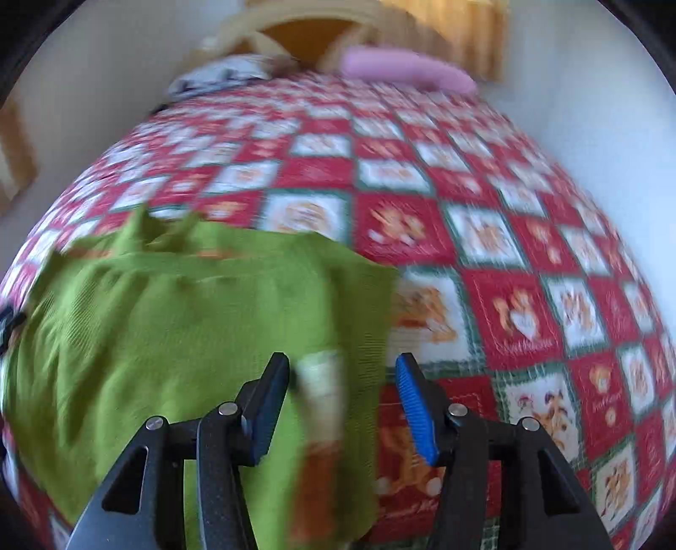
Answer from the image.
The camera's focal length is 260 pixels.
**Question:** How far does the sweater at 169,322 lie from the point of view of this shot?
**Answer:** ~14.0 cm.

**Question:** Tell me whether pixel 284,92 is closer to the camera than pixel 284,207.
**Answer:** No.

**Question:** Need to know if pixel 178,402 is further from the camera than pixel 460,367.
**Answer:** No.

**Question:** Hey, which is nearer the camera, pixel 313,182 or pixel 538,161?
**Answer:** Pixel 313,182.

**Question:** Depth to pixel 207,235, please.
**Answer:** ~20.9 cm.

